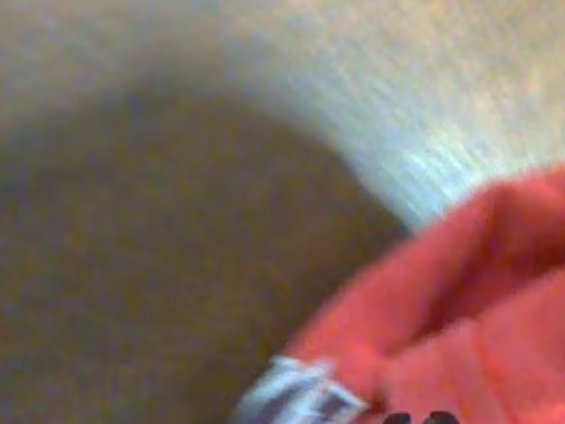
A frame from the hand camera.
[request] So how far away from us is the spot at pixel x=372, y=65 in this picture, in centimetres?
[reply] It's about 14.2 centimetres away.
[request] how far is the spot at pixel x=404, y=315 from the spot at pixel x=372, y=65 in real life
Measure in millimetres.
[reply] I'd say 51 millimetres.
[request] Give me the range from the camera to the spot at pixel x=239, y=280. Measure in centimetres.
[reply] Depth: 12.5 centimetres.
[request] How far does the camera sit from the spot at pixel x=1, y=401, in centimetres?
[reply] About 10.5 centimetres from the camera.
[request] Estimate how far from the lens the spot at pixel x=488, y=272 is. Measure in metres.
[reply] Estimated at 0.141 metres.
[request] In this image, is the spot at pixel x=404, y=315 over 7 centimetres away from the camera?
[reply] Yes.
